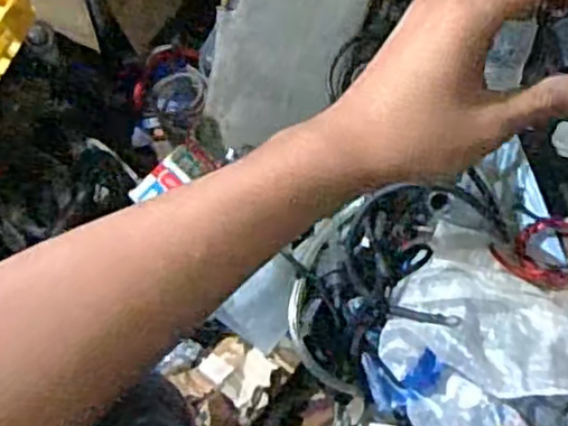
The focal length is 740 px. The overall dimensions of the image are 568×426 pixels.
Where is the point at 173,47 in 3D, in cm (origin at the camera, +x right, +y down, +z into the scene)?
(-13.6, -20.6, 90.9)

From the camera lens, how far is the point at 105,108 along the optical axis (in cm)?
86.1

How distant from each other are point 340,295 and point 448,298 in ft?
0.341

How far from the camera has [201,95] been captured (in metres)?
0.770

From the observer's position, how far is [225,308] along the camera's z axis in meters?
0.715

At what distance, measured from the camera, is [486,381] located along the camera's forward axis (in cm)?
63.3

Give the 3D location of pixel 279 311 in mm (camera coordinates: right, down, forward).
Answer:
(-3, 92, 716)

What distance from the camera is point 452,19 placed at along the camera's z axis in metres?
0.324

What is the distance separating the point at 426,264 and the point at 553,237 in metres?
0.166

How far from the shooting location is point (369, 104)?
0.327 metres

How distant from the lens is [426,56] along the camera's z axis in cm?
32.5

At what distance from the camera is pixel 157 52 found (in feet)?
2.936

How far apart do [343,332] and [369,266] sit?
6.9 cm

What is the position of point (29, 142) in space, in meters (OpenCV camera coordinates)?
(-0.276, -0.078, 0.822)

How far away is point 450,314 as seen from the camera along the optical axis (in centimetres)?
68.3
